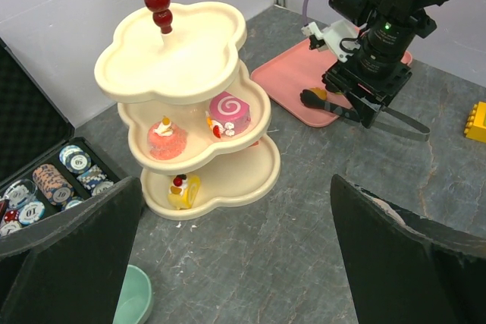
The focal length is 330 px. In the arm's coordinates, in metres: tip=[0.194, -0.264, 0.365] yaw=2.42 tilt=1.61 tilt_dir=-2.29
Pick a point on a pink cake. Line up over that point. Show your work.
Pink cake: at (227, 108)
Going straight down, the gripper lands: below the image
Offset right in the image: about -0.035 m
Offset up in the image: about 0.256 m
Image right, in the arm's axes = (cos(yaw), sin(yaw)) = (cos(2.42), sin(2.42)) = (-0.751, 0.661)
Image up, in the arm's axes = (-sin(yaw), cos(yaw)) = (-0.661, -0.751)
Move = offset right * image right + offset up * image up = -0.035 * (-0.751, 0.661) + 0.256 * (-0.661, -0.751) = (-0.143, -0.215) m
New position = tip + move = (0.194, -0.264) + (-0.143, -0.215) = (0.051, -0.479) m
Distance to move = sqrt((-0.143)^2 + (-0.215)^2) = 0.258 m
Lined up before the move (within 0.02 m)? 0.258 >= 0.02, so no
